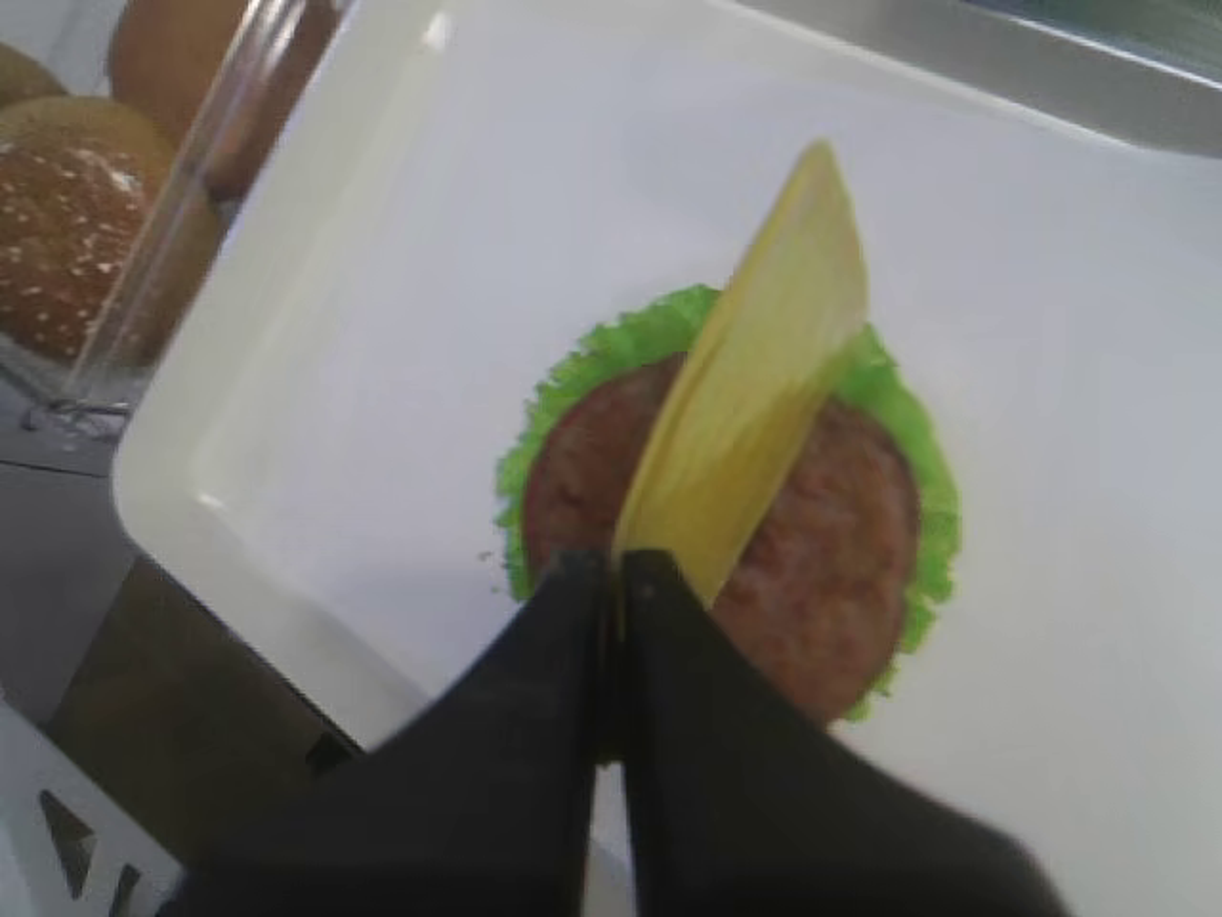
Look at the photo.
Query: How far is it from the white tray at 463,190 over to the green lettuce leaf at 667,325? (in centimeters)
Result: 10.2 cm.
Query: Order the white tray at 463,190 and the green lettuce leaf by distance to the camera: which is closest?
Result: The green lettuce leaf.
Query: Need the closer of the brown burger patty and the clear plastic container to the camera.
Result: The brown burger patty.
